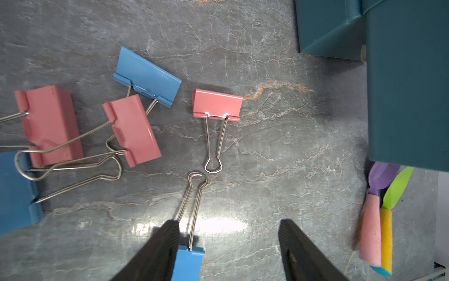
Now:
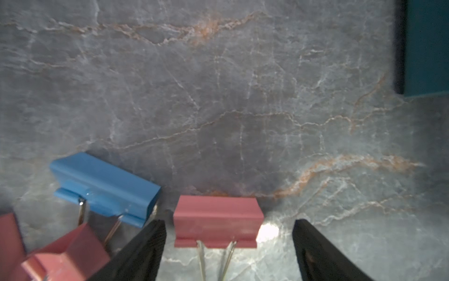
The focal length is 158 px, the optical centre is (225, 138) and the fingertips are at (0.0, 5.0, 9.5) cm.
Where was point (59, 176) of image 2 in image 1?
[118, 63]
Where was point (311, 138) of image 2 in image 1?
[261, 68]
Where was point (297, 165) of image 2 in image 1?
[255, 83]
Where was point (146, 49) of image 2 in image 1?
[170, 2]
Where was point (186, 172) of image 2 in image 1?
[194, 79]
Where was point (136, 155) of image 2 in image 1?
[163, 64]
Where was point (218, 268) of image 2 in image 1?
[216, 143]
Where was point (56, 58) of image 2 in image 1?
out of view
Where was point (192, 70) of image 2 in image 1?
[197, 19]
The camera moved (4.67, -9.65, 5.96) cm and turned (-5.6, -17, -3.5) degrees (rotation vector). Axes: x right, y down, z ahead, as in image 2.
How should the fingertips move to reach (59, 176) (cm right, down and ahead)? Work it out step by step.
Match in image 1: (118, 63)
Lens distortion: small, but non-square pixels can throw off triangulation
Depth by eye ≈ 8.2 cm
Right of the camera ≈ -8.7 cm
Down from the camera ≈ 1.8 cm
From the fingertips = (right, down, depth) − fingertips = (-8.7, 1.8, 8.2) − (0.0, 5.0, 9.5) = (-8.7, -3.2, -1.3) cm
Would the fingertips close on that exact spot? no
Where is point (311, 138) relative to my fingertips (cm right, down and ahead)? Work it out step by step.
Match in image 1: (261, 68)
Lens distortion: small, but non-square pixels can throw off triangulation
Depth by eye ≈ 11.0 cm
Right of the camera = (x − centre x) × depth ÷ focal length = (311 − 225) × 11.0 ÷ 158 = 6.0 cm
Down from the camera = (y − centre y) × depth ÷ focal length = (138 − 138) × 11.0 ÷ 158 = 0.0 cm
From the fingertips = (right, down, depth) − fingertips = (6.0, 0.0, 11.0) − (0.0, 5.0, 9.5) = (6.0, -5.0, 1.5) cm
Would the fingertips close on that exact spot? no
